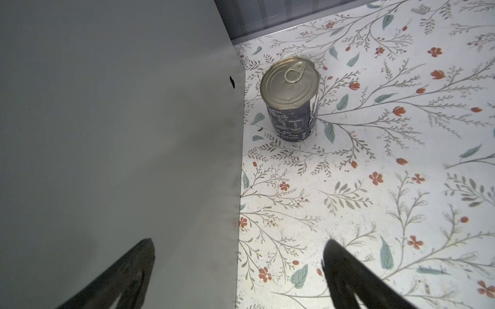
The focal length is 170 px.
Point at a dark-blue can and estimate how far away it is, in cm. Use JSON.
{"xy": [292, 107], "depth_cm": 21.3}
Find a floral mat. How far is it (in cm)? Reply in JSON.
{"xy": [388, 174], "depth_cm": 24.3}
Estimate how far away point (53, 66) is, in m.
0.083
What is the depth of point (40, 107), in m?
0.078
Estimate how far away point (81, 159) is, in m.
0.092
